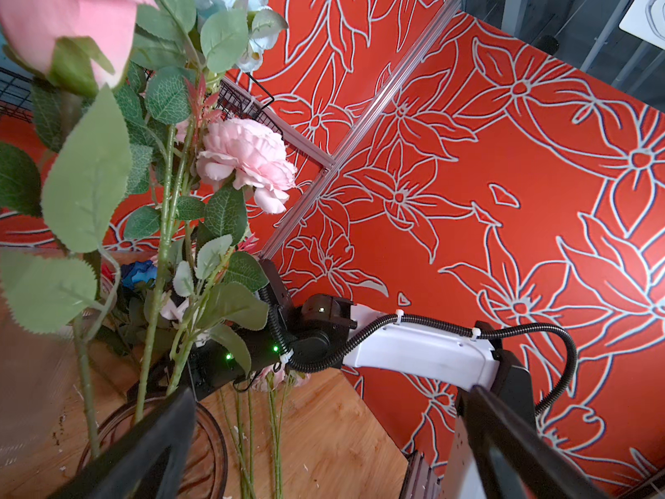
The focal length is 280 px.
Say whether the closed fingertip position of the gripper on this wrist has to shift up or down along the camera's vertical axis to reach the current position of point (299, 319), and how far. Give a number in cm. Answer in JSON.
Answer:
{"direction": "down", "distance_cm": 3.4}

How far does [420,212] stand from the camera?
0.806 m

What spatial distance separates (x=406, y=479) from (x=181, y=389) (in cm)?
78.6

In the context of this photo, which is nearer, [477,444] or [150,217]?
[477,444]

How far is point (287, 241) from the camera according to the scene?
100.8cm

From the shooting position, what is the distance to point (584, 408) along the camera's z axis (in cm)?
64.0

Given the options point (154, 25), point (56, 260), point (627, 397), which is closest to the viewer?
point (56, 260)

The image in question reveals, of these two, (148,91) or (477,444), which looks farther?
(148,91)

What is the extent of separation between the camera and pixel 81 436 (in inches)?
13.60

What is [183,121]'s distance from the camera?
0.630 feet

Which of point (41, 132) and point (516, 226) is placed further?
point (516, 226)

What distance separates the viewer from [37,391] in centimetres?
26.9

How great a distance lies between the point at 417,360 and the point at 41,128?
36.8 cm

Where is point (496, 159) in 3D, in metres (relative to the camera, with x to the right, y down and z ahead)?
(0.426, -0.219, 0.726)

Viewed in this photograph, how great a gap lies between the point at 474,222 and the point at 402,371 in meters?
0.530

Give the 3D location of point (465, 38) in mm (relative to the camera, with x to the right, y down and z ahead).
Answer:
(372, -549, 769)

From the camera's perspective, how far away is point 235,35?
180 millimetres

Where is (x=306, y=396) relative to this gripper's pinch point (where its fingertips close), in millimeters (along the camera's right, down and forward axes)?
(-56, 267, 558)

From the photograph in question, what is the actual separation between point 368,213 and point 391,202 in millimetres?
76

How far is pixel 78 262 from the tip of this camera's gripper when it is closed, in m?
0.124

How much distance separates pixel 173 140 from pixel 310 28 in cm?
50.5

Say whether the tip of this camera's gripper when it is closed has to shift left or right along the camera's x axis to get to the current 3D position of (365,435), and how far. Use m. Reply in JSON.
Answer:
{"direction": "right", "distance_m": 0.083}

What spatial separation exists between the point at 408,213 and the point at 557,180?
351 millimetres

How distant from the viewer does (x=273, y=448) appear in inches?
19.85

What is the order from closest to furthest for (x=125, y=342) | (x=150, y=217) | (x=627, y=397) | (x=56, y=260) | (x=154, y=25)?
(x=56, y=260) < (x=154, y=25) < (x=150, y=217) < (x=125, y=342) < (x=627, y=397)

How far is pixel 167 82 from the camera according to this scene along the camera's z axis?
179 millimetres

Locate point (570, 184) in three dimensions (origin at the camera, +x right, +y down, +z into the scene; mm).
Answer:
(556, -144, 658)
